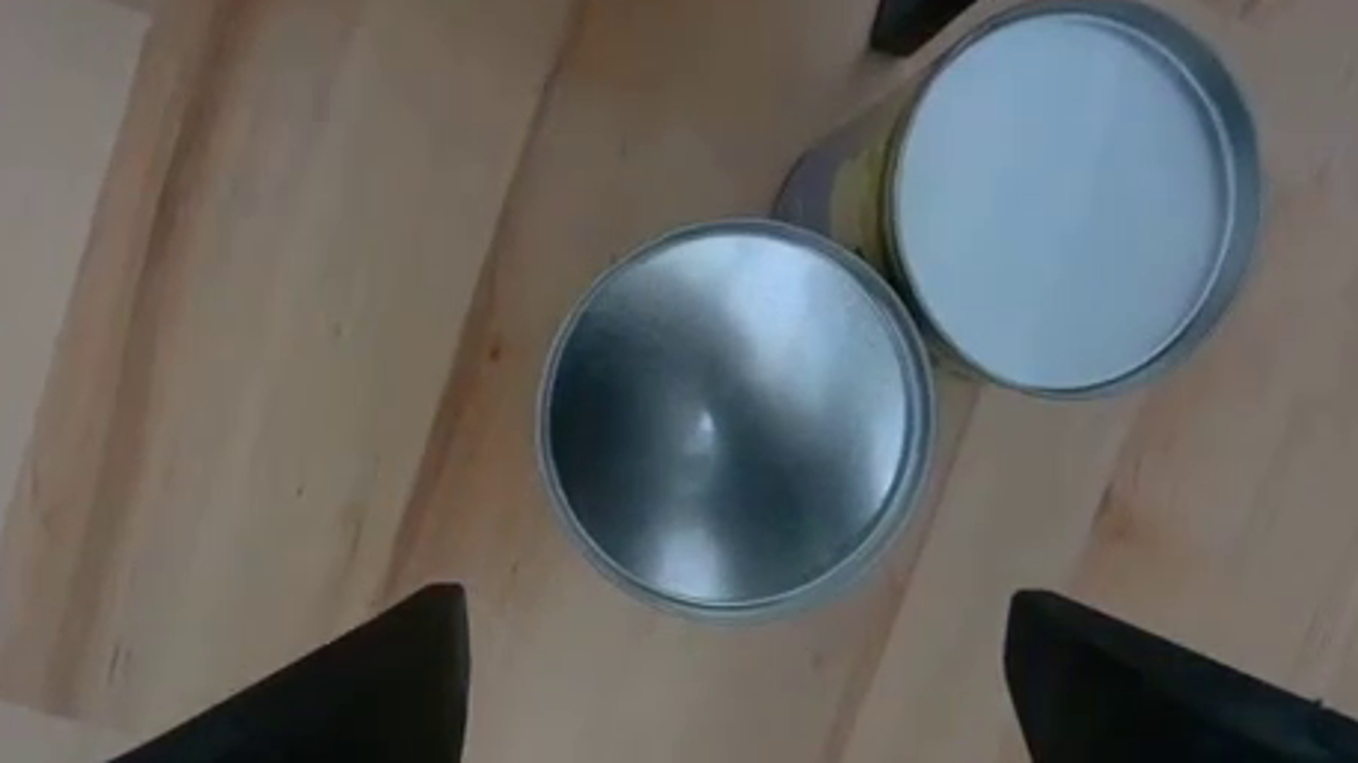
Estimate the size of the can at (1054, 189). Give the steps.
Real span ≈ 7.1 cm
Edge pixels: (925, 337), (1191, 33)
Span in the image = sqrt((1191 - 925)^2 + (337 - 33)^2) = 404 px
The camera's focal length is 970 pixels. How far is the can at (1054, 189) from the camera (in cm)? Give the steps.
Depth = focal length * real span / span in the image = 970 * 7.1 / 404 = 17.0 cm
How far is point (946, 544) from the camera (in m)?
0.272
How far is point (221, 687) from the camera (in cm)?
25.0
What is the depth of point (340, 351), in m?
0.245
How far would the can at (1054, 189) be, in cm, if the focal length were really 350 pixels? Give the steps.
Depth = focal length * real span / span in the image = 350 * 7.1 / 404 = 6.2 cm
